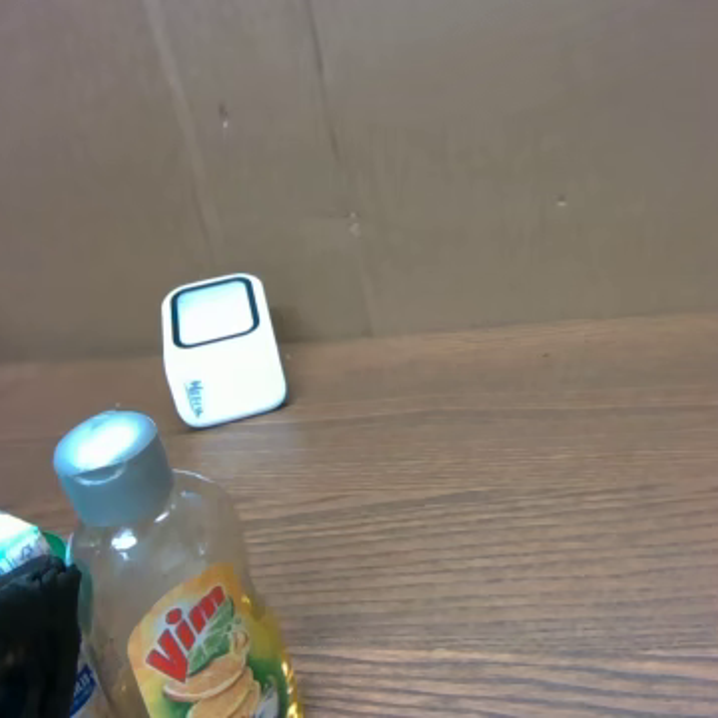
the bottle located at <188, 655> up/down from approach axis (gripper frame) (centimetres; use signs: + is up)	-11.0
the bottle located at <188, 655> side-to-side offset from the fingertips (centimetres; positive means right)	-7.8
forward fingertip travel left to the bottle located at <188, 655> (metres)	0.082
